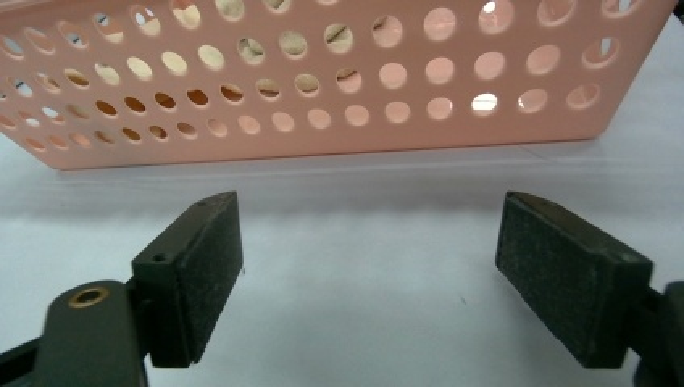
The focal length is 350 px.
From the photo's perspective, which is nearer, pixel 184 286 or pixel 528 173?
pixel 184 286

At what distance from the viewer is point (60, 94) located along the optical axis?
0.141m

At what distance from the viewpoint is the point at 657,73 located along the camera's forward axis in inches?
5.61

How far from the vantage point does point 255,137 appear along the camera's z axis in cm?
14.8

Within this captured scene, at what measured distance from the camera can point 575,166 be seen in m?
0.123

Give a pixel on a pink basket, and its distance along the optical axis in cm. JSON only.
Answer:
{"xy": [323, 121], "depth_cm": 13.7}

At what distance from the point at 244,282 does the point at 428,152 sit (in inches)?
3.40

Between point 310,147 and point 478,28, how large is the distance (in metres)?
0.077

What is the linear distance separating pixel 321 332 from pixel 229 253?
0.039m

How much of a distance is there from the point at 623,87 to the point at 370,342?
0.364ft

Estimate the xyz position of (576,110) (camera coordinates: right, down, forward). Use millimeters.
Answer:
(79, -28, 117)

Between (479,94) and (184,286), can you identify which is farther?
(479,94)

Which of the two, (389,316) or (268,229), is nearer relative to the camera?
(389,316)

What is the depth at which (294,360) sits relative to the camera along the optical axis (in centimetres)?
10.2

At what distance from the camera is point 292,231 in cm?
13.2

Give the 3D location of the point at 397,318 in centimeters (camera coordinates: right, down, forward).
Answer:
(1.7, 3.7, 10.3)

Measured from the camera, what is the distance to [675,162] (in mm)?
116

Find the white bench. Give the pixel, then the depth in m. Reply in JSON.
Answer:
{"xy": [355, 242], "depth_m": 0.123}

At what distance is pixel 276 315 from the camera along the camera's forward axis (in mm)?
112
